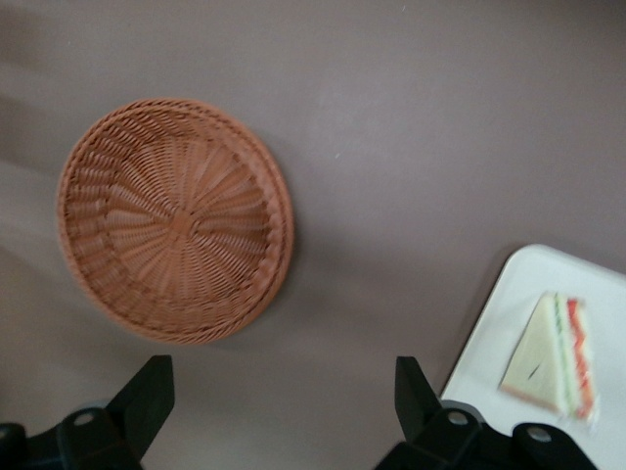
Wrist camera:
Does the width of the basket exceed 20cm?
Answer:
Yes.
